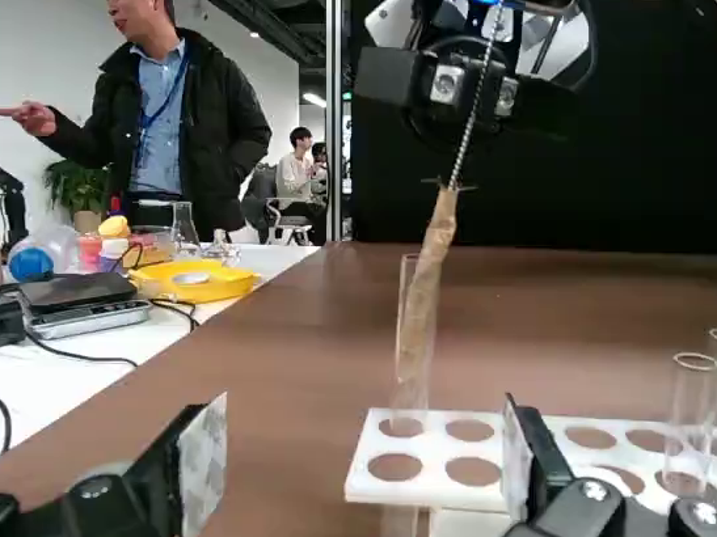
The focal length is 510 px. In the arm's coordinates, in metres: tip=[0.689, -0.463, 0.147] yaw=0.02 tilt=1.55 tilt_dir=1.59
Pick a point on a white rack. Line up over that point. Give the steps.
White rack: pixel (625, 444)
Where the gripper would land: below the picture
Offset right in the picture ≈ 0.114 m
Offset up in the picture ≈ 0.070 m
Picture right, in the arm's axes = (cos(yaw), sin(yaw)) = (cos(0.02), sin(0.02)) = (1.000, 0.020)
Picture up, in the arm's axes = (-sin(yaw), cos(yaw)) = (-0.020, 1.000)
Move = offset right × picture right + offset up × picture up = 0.114 × (1.000, 0.020) + 0.070 × (-0.020, 1.000) = (0.113, 0.072) m
Goal = tip + move = (0.689, -0.463) + (0.113, 0.072) = (0.802, -0.391) m
Distance to move = √(0.113² + 0.072²) = 0.134 m
Lined up to begin with (within 0.02 m)? 0.134 ≥ 0.02, so no
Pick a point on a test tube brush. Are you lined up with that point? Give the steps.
Test tube brush: pixel (425, 273)
Where the gripper would land: below the picture
Offset right in the picture ≈ 0.022 m
Offset up in the picture ≈ 0.081 m
Picture right, in the arm's axes = (cos(yaw), sin(yaw)) = (cos(0.02), sin(0.02)) = (1.000, 0.020)
Picture up, in the arm's axes = (-sin(yaw), cos(yaw)) = (-0.020, 1.000)
Move = offset right × picture right + offset up × picture up = 0.022 × (1.000, 0.020) + 0.081 × (-0.020, 1.000) = (0.020, 0.081) m
Goal = tip + move = (0.689, -0.463) + (0.020, 0.081) = (0.709, -0.382) m
Distance to move = √(0.020² + 0.081²) = 0.083 m
Lined up (within 0.02 m)? 0.083 ≥ 0.02, so no
